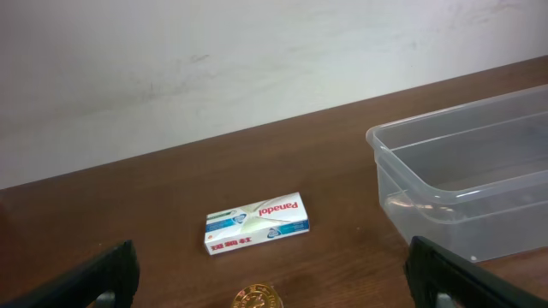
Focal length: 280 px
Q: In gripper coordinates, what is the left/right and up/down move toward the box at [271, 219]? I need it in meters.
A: Go 0.005 meters left and 0.140 meters down.
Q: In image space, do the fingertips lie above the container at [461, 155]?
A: No.
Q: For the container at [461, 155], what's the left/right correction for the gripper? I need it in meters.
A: 0.224 meters right, approximately.
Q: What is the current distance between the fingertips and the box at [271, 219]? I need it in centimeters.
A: About 23.5 centimeters.
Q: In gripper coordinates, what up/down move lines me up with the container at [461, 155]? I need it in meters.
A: It's 0.074 meters down in the gripper's frame.
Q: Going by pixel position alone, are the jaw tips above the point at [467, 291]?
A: Yes.
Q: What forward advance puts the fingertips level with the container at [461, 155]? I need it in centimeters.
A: Roughly 22.7 centimeters ahead of the tips.
